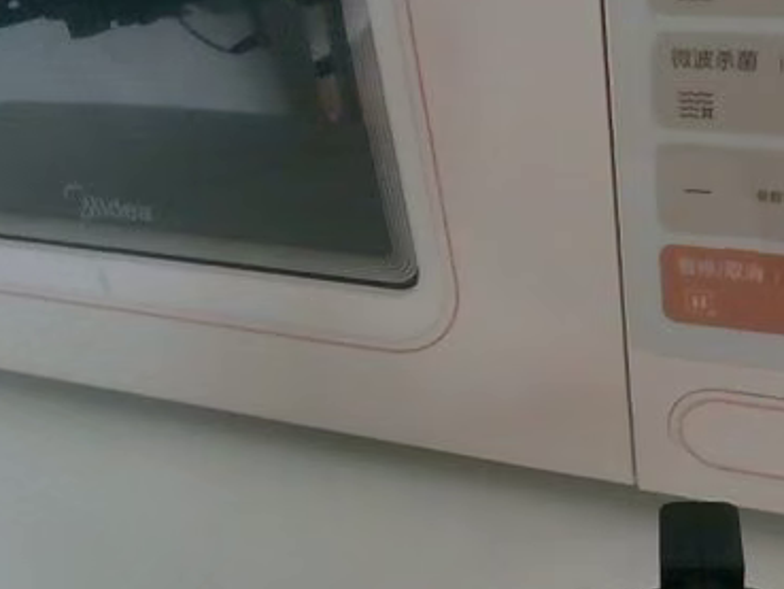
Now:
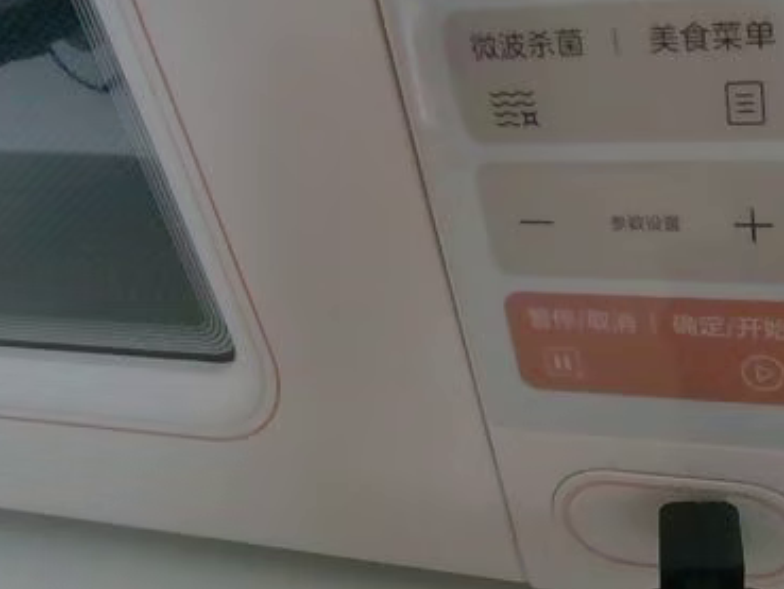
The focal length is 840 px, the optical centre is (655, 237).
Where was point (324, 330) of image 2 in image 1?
[505, 265]
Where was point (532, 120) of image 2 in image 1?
[708, 114]
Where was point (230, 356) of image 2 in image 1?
[411, 283]
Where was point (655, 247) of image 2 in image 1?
out of view
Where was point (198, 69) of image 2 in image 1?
[445, 55]
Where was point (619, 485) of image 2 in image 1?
[727, 404]
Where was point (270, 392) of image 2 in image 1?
[447, 314]
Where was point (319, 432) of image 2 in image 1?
[482, 349]
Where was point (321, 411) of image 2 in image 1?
[488, 331]
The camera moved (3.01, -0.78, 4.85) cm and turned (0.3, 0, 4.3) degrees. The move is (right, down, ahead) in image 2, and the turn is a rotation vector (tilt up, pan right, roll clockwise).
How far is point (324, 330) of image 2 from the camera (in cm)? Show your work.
Same point in image 1: (505, 265)
Lens distortion: small
Corrected for the turn = (505, 265) rotated by (-0.3, 0, -4.3) degrees = (508, 281)
Parallax in x = 508 - 324 = 184 px
Pixels from centre = 508 - 655 = -147 px
Depth = (focal length * move right - pixels from centre * move ahead) / parallax = (840 * 3.01 - (-147) * 4.85) / 184 = (2528.4 - (-712.95)) / 184 = 3241.35 / 184 = 17.6 cm
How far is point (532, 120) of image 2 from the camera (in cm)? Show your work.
Same point in image 1: (708, 114)
Lens distortion: small
Corrected for the turn = (708, 114) rotated by (-0.3, 0, -4.3) degrees = (699, 115)
Parallax in x = 699 - 532 = 167 px
Pixels from centre = 699 - 655 = 44 px
Depth = (focal length * move right - pixels from centre * move ahead) / parallax = (840 * 3.01 - 44 * 4.85) / 167 = (2528.4 - 213.4) / 167 = 2315 / 167 = 13.9 cm
